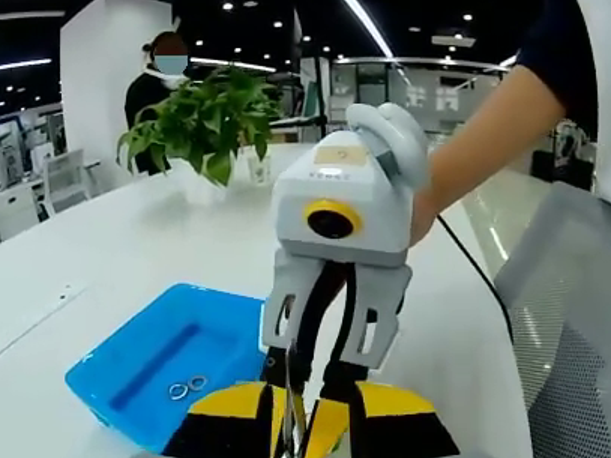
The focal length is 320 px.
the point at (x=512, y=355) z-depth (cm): 25
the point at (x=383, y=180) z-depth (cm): 14
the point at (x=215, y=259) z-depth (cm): 48
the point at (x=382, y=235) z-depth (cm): 16
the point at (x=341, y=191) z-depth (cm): 14
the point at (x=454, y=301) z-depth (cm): 34
